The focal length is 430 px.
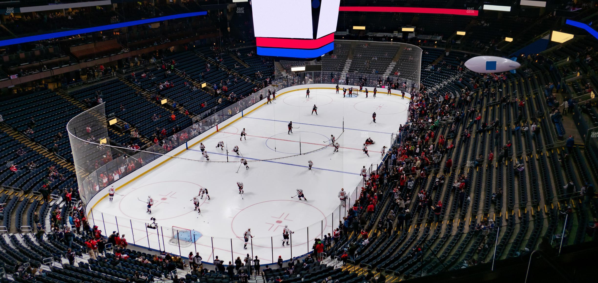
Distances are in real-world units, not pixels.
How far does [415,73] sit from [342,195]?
2584 centimetres

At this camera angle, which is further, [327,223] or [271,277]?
[327,223]

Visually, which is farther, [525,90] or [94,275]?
[525,90]

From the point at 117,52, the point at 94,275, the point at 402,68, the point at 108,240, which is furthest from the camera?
the point at 402,68

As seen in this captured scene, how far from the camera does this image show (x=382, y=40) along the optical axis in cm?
5353

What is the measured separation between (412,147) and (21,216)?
20.6 meters

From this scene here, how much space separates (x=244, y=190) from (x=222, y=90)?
19.3m

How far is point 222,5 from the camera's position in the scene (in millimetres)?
48031

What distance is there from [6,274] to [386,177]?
1691 cm

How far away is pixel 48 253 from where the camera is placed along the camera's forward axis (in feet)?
52.3

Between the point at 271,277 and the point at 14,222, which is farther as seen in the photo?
the point at 14,222

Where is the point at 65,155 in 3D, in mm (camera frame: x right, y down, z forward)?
(-13847, 834, 25312)

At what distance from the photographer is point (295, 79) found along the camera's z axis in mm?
46375

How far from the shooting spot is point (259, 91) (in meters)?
40.7

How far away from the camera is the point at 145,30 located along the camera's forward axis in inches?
1609

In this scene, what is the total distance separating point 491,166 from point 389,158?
6.20m

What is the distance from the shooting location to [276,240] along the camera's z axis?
18.8 meters

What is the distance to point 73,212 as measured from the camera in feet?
67.3

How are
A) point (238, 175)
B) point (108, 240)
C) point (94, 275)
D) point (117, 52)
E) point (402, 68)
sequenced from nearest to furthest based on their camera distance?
1. point (94, 275)
2. point (108, 240)
3. point (238, 175)
4. point (117, 52)
5. point (402, 68)

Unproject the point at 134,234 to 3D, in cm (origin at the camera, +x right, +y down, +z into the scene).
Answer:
(-737, 416, 1909)

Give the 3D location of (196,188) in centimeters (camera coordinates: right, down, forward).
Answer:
(-580, 265, 2405)

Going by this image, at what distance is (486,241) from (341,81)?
118 ft

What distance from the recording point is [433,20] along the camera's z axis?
51625 mm
